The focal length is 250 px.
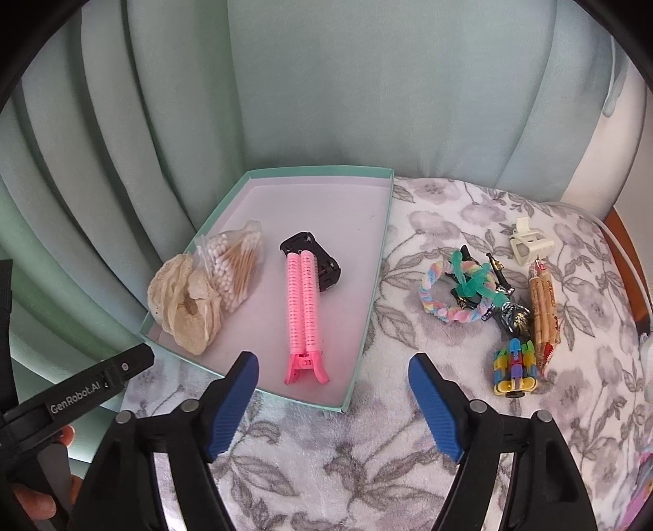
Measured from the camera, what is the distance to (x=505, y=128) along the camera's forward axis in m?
0.21

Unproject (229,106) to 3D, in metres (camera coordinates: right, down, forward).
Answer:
(-0.148, -0.264, 0.273)

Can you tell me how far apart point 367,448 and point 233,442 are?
0.365 ft

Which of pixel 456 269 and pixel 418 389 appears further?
pixel 456 269

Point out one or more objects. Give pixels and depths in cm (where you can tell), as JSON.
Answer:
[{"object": "grey-flowered white fleece blanket", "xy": [469, 241]}, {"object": "teal plastic clip", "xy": [474, 282], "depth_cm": 18.7}, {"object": "pastel braided hair tie", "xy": [449, 302]}, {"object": "small black toy car", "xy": [323, 262], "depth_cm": 23.4}, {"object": "pink double-roller hair clip", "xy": [304, 311], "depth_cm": 19.3}, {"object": "rainbow plastic clip", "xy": [514, 366], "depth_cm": 14.4}]

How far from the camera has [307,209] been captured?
32.0cm

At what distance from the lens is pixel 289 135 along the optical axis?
1.029 ft

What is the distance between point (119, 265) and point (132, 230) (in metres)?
0.05

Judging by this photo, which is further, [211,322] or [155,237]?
[155,237]

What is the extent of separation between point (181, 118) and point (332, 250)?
0.805 ft

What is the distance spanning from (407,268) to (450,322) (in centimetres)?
7.1

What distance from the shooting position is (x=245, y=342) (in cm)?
22.5

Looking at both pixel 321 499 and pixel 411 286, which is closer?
pixel 321 499

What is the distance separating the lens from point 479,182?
0.30 meters

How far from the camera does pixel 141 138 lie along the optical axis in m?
0.18

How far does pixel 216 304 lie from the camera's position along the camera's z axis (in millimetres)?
204

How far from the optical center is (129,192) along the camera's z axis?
0.19 meters

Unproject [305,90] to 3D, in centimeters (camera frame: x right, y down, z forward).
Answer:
(-3.3, -25.2, 24.5)
